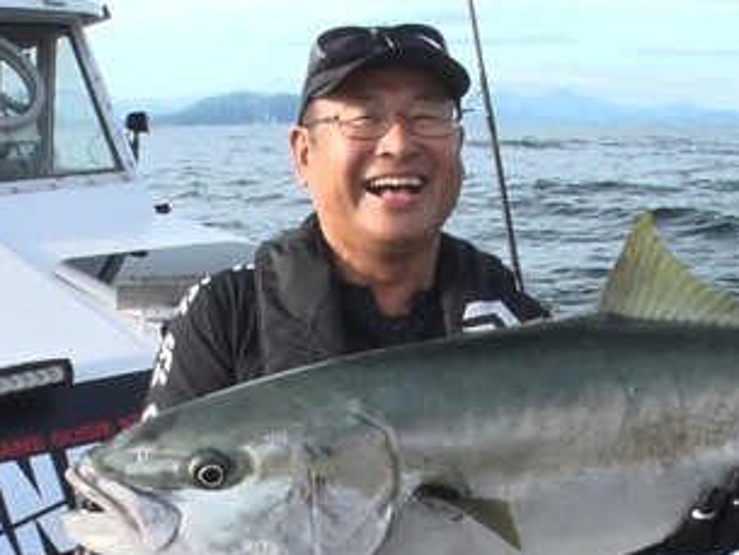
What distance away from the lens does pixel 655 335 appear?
2.56m

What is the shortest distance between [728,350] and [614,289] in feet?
1.09

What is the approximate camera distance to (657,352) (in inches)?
99.2

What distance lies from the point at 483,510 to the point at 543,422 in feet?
0.85

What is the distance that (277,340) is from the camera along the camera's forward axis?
2936 millimetres

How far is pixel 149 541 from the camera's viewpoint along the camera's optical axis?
2295 millimetres

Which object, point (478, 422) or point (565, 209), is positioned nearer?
point (478, 422)

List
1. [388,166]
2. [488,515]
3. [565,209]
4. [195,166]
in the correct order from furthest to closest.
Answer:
[195,166] → [565,209] → [388,166] → [488,515]

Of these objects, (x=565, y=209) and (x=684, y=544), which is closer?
(x=684, y=544)

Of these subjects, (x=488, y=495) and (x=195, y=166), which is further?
(x=195, y=166)

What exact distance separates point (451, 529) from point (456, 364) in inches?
14.8

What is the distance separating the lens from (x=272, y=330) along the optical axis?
9.68ft

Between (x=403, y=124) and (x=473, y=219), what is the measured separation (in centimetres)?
2262

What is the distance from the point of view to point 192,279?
5334mm

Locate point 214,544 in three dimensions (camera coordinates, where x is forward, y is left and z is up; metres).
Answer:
(2.26, 0.32, -0.56)

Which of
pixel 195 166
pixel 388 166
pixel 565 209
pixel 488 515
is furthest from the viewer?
pixel 195 166

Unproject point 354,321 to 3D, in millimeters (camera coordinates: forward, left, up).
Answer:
(3105, 39, -130)

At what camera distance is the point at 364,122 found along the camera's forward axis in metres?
2.89

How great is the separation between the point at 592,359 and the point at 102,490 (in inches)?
45.2

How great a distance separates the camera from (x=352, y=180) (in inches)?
114

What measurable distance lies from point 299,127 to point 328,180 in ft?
0.76

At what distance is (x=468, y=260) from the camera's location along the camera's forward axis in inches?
126

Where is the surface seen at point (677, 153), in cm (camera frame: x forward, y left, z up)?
(5709, -1758, 711)
